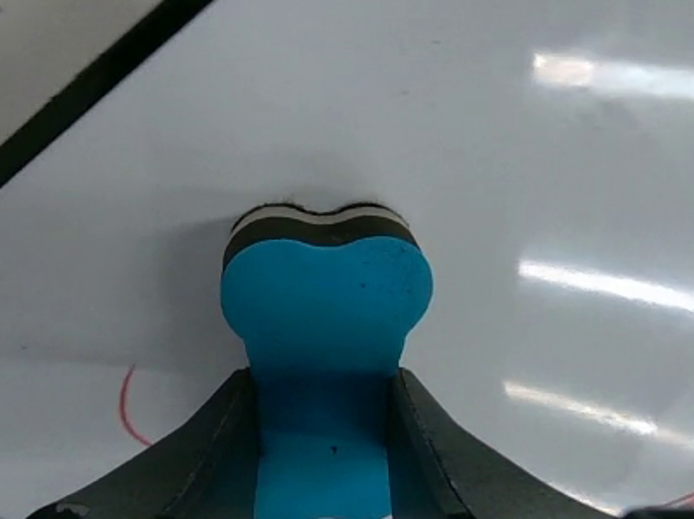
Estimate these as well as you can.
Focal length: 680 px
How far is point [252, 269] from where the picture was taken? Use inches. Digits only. 4.8
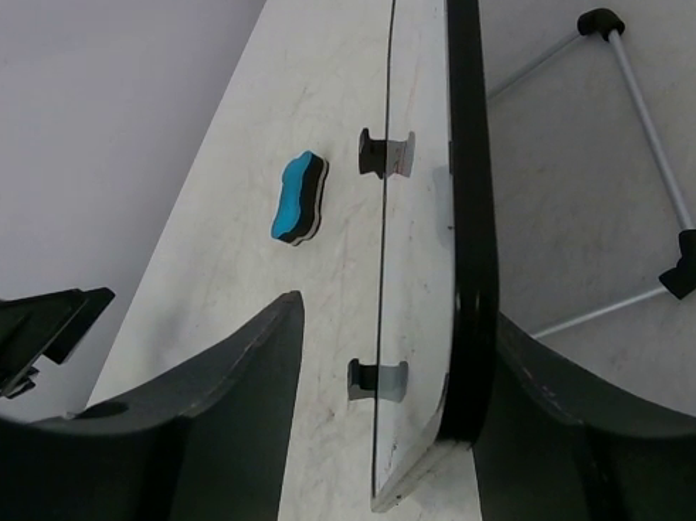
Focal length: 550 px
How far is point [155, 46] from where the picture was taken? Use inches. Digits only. 29.7
